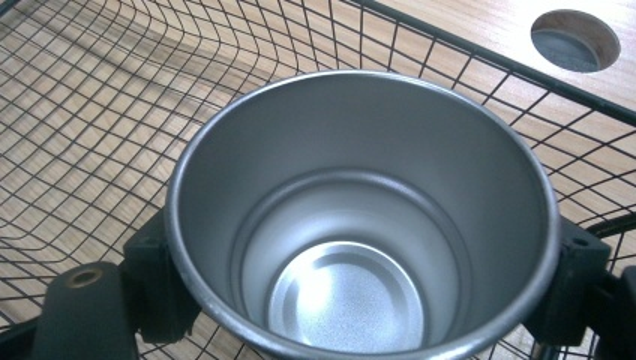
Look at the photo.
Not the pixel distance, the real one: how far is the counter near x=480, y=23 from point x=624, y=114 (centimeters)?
14.4 cm

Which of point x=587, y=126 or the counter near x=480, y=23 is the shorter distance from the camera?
Point x=587, y=126

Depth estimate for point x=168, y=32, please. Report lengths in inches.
8.2 in

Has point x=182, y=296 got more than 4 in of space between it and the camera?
No

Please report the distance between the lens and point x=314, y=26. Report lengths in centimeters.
20.4 cm

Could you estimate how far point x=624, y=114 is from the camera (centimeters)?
8.8 cm

